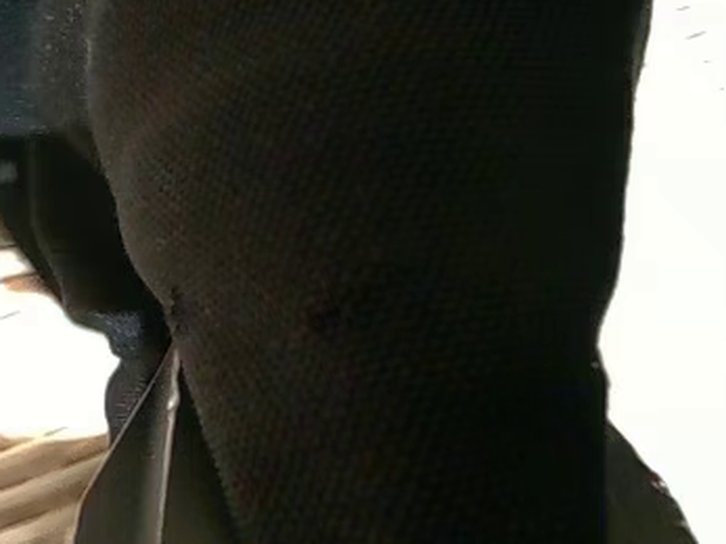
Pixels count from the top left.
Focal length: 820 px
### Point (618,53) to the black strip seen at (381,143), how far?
~1 inch

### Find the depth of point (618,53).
About 3 inches from the camera.

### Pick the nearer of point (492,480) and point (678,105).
Going with point (492,480).

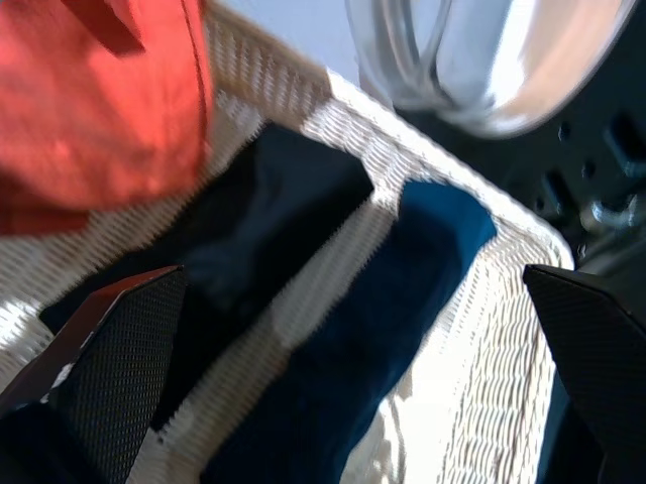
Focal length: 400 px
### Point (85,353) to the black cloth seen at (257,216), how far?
~9 inches

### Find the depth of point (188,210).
About 12 inches from the camera.

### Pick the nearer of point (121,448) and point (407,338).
Going with point (121,448).

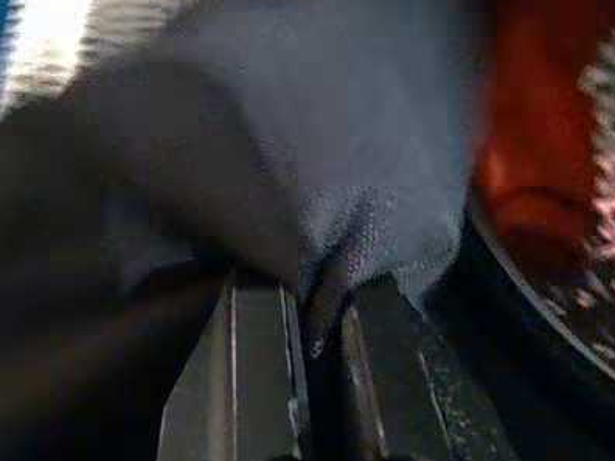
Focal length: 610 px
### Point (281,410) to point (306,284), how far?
~1 inch

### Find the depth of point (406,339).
About 3 inches from the camera.

